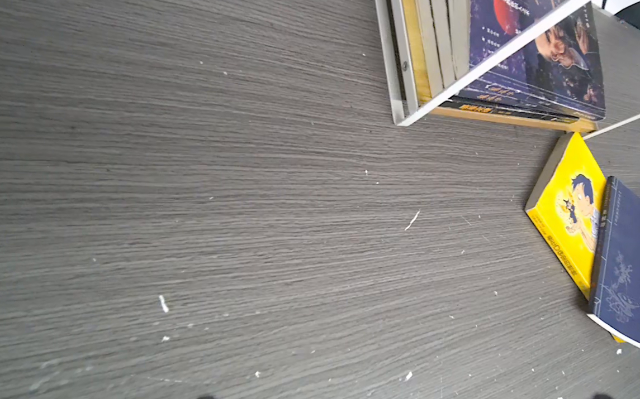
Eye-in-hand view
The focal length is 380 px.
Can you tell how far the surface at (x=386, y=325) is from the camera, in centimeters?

Roughly 28.5 centimeters

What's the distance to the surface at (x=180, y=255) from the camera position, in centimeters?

Roughly 24.5 centimeters

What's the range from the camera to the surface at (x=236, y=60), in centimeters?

Roughly 28.5 centimeters

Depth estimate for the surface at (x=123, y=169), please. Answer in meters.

Roughly 0.244 meters

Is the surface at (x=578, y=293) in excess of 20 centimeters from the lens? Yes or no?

Yes

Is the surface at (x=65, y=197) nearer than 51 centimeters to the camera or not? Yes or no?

Yes

